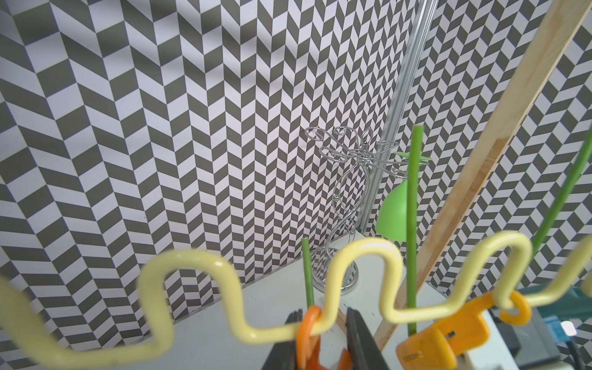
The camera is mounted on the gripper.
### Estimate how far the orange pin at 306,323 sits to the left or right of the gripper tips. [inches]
0.1 inches to the left

